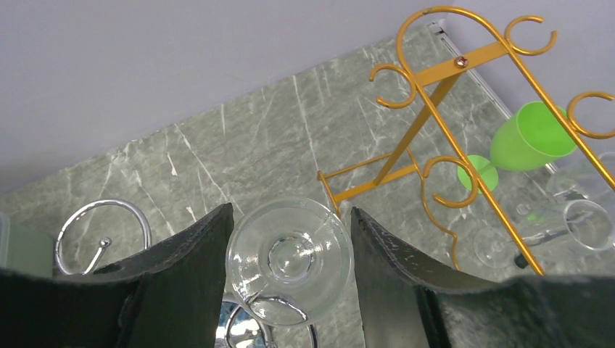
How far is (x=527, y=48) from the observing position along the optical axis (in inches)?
22.26

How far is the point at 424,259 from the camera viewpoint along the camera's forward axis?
0.09m

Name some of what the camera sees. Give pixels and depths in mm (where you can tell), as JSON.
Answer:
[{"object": "clear wine glass", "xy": [289, 258]}, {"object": "chrome rack", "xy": [101, 229], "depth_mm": 495}]

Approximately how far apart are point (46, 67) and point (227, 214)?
1.343 ft

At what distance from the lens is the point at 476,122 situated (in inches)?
23.60

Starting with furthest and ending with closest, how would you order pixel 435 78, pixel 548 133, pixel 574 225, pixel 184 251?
pixel 548 133 → pixel 574 225 → pixel 435 78 → pixel 184 251

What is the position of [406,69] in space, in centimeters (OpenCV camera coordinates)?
(7.1, -7.6, 22.1)

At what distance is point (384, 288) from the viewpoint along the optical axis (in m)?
0.08

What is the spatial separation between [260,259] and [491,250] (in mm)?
495

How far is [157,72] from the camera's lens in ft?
1.52

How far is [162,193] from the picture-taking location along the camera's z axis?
1.709ft

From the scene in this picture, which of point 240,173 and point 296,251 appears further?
point 240,173

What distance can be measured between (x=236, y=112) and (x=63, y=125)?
10.39 inches

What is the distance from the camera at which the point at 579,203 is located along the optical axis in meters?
0.36

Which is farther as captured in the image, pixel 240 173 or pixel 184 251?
pixel 240 173

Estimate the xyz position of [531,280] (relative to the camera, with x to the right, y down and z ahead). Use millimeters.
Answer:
(25, 12, 34)

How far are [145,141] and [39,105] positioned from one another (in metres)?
0.16

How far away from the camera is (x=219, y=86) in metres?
0.55
